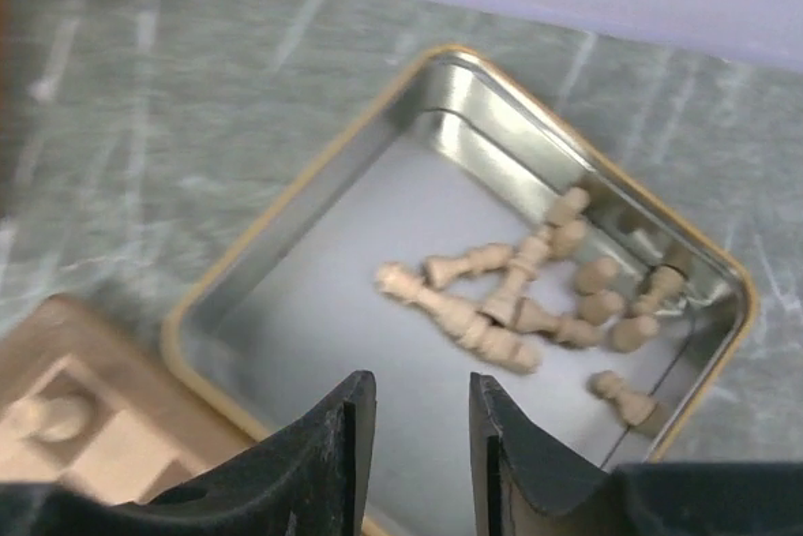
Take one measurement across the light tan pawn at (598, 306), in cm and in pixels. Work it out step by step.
True size ~ 2.1 cm
Edges: (581, 318), (618, 294)
Size in the image = sqrt((618 - 581)**2 + (318 - 294)**2) = 44 px
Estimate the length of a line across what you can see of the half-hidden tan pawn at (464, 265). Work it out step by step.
True size ~ 4.4 cm
Edges: (425, 274), (512, 256)
Size in the image = sqrt((512 - 425)**2 + (274 - 256)**2) = 89 px
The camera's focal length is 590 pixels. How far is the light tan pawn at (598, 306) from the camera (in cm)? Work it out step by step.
Distance from the camera = focal length * true size / size in the image = 590 * 2.1 / 44 = 28.2 cm
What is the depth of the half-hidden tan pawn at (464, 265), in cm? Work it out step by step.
Distance from the camera = focal length * true size / size in the image = 590 * 4.4 / 89 = 29.2 cm
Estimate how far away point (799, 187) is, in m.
0.33
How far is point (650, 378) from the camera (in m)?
0.29
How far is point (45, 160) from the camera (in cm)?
28.3
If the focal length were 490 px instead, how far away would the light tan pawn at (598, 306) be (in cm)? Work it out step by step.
Distance from the camera = focal length * true size / size in the image = 490 * 2.1 / 44 = 23.4 cm
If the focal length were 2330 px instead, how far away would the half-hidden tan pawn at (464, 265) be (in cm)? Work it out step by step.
Distance from the camera = focal length * true size / size in the image = 2330 * 4.4 / 89 = 115.2 cm
